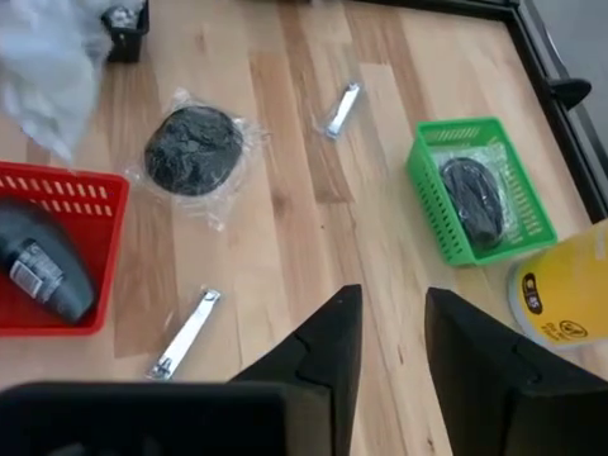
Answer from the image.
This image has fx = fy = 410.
1. Which horizontal way, in image terms, does the dark bottle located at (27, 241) need to be moved to align with the gripper?
right
2. Would a 240 mm advance along the gripper axis leave the fingertips short of the level of the dark bottle? Return a boolean.
False
